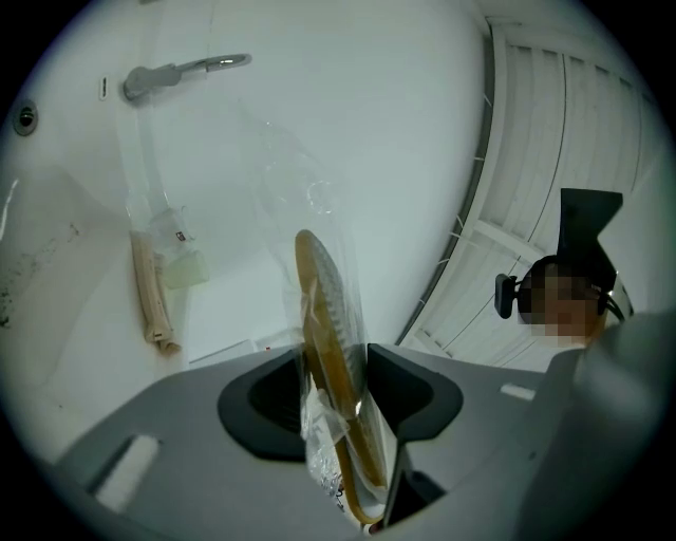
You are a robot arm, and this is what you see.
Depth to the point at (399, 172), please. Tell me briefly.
61.6 centimetres or so.
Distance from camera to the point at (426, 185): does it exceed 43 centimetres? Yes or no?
Yes.
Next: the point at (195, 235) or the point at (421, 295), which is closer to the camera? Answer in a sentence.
That would be the point at (195, 235).
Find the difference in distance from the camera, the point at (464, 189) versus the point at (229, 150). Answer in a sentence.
It's 81.2 centimetres deeper.
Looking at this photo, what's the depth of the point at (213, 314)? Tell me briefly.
Maybe 48.1 centimetres.
